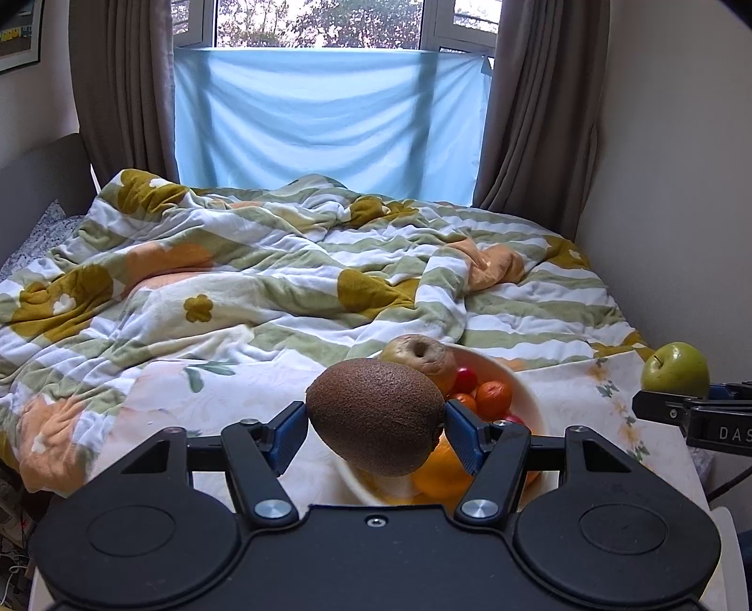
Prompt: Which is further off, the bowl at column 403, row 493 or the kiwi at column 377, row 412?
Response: The bowl

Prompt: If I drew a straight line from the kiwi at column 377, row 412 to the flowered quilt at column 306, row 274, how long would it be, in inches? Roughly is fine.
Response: Approximately 26 in

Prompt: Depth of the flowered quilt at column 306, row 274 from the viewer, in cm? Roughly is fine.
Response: Approximately 74 cm

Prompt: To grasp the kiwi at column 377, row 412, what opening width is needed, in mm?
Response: Approximately 53 mm

